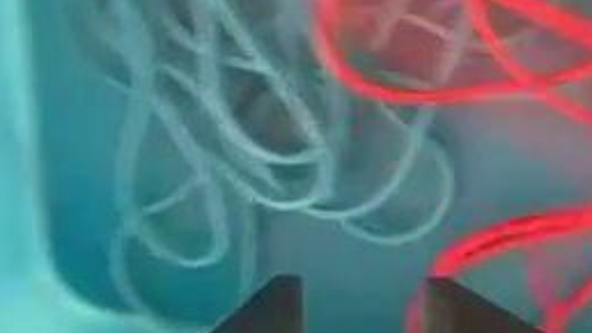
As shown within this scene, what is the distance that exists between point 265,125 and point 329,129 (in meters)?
0.01

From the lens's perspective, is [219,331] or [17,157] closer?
[219,331]

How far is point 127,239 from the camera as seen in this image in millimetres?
191

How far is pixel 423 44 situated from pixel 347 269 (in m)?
0.06

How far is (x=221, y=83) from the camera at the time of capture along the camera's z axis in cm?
16.5

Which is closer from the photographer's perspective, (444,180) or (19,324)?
(444,180)

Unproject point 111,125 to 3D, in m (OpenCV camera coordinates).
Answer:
(-0.044, -0.010, 0.180)

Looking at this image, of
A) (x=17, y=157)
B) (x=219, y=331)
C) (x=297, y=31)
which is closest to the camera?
(x=219, y=331)

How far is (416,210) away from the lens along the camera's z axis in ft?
0.55

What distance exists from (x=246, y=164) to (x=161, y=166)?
0.87 inches

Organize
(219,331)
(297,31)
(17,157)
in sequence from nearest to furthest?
(219,331) < (297,31) < (17,157)

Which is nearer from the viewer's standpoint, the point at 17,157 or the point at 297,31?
the point at 297,31

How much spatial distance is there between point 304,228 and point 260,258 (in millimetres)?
15

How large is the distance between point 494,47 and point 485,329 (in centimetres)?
7.8

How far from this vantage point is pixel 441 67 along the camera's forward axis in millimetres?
154

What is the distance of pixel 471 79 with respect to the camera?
0.15 meters

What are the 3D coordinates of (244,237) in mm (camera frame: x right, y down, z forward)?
(-13, 17, 182)

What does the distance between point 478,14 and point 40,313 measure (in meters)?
0.13

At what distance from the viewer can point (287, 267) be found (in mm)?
182

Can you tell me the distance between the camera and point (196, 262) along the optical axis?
187 millimetres

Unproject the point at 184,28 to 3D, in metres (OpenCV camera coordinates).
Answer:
(-0.024, -0.030, 0.164)

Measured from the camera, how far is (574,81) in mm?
150

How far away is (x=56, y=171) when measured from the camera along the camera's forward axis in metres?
0.19
